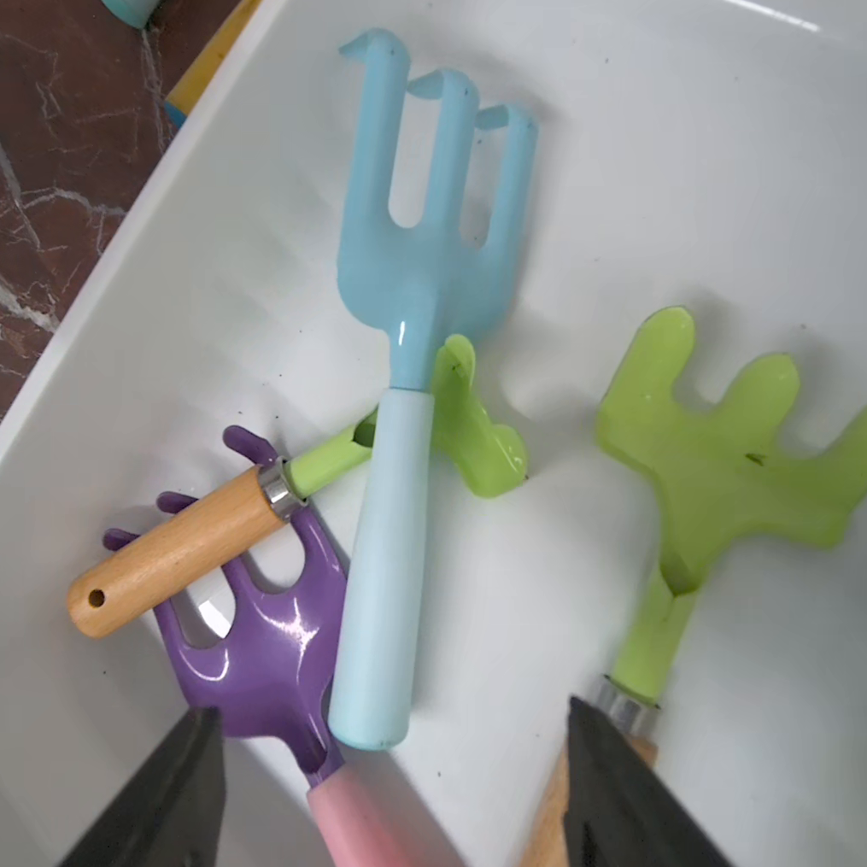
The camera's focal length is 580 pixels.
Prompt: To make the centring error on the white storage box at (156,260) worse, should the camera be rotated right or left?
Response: right

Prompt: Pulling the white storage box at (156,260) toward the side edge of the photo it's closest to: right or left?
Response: left

